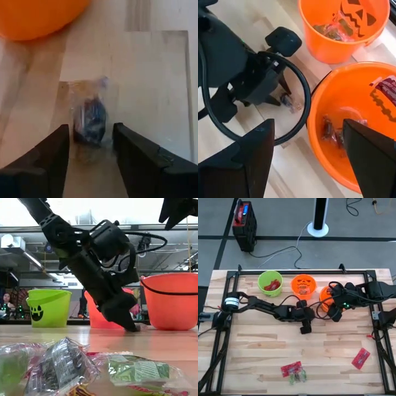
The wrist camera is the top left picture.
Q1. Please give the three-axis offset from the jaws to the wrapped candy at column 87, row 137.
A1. 0.3cm to the left, 0.0cm down, 0.6cm back

